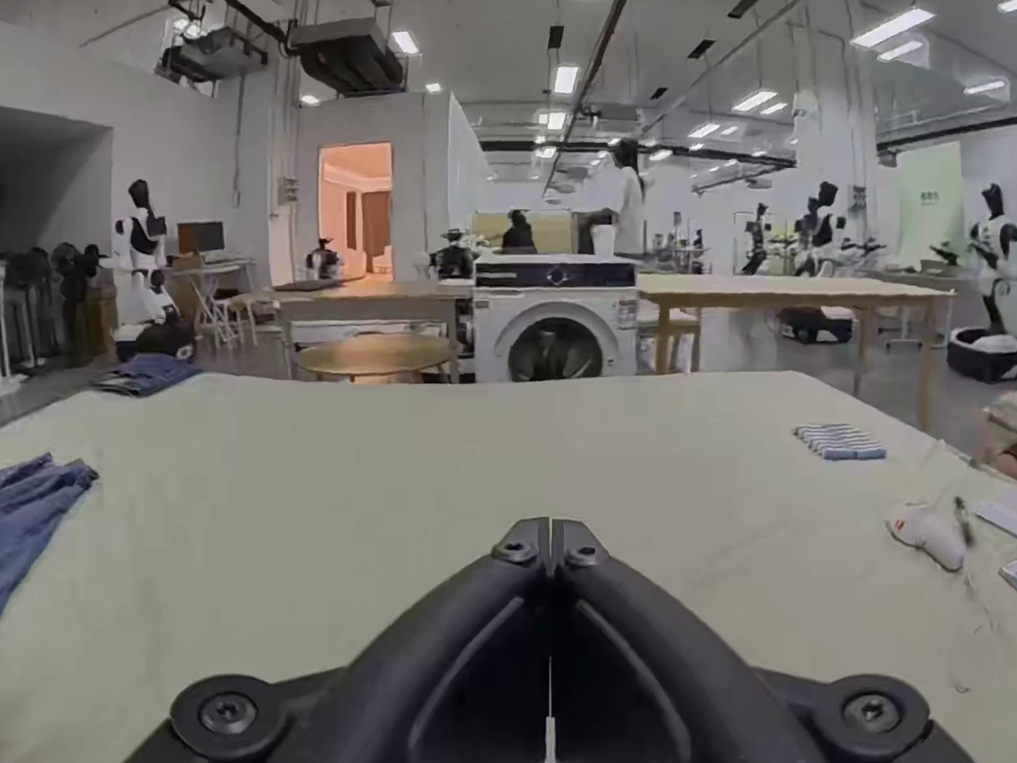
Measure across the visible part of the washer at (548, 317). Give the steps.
Real size: about 58.1 cm
Edges: (473, 317), (636, 317)
Apparent size = 636 - 473 = 163 px
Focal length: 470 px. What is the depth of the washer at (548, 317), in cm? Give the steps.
Distance from the camera = focal length * real size / apparent size = 470 * 58.1 / 163 = 167.5 cm
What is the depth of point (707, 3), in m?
6.600
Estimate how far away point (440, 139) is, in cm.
615.2
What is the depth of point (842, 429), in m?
0.771
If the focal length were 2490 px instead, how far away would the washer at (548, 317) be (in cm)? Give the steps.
Distance from the camera = focal length * real size / apparent size = 2490 * 58.1 / 163 = 887.5 cm
